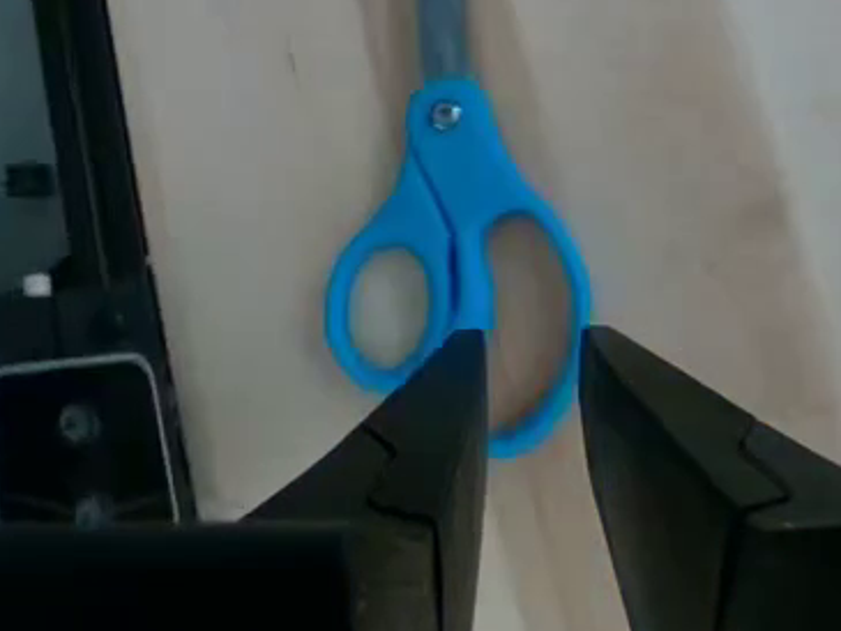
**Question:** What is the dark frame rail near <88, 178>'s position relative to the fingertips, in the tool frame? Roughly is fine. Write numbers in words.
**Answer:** Four inches left, zero inches up, three inches forward

